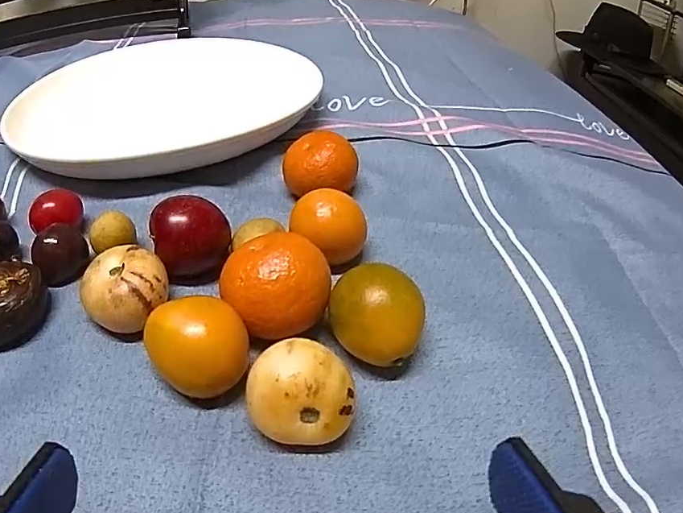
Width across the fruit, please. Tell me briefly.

The physical width of the fruit comes out to 3.7cm.

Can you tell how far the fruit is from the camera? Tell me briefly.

The range from the camera to the fruit is 15.5cm.

